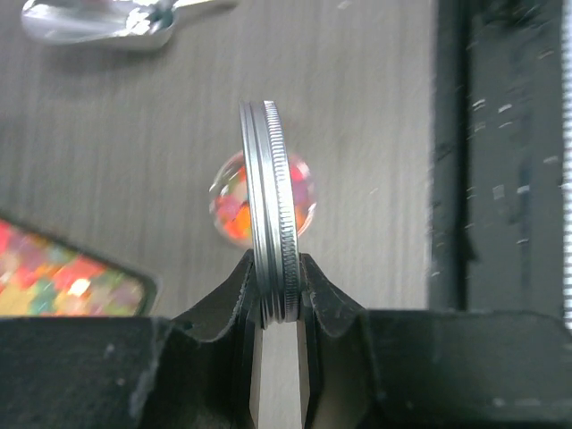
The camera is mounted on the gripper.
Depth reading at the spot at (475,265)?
34.6 cm
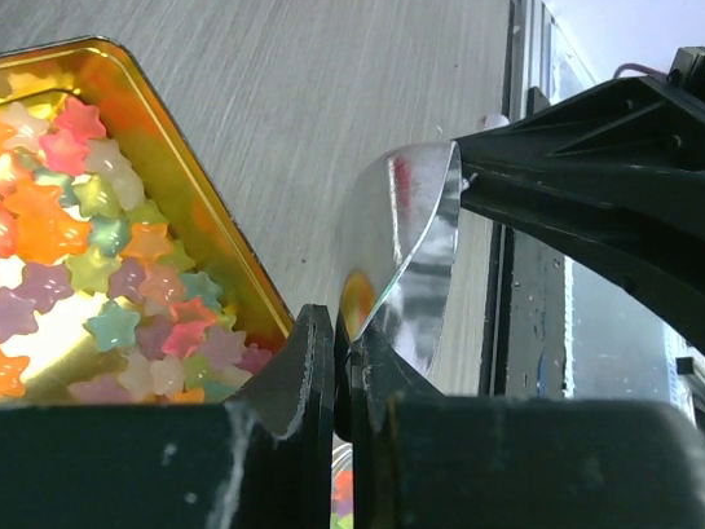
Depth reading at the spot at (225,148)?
29.2 cm
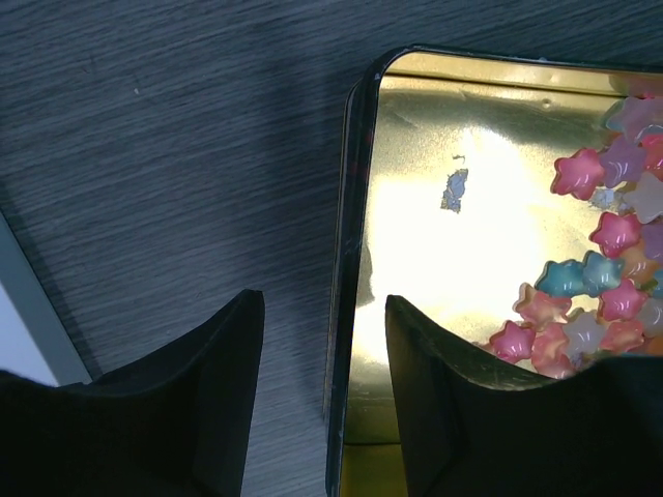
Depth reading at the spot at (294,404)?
19.5 cm
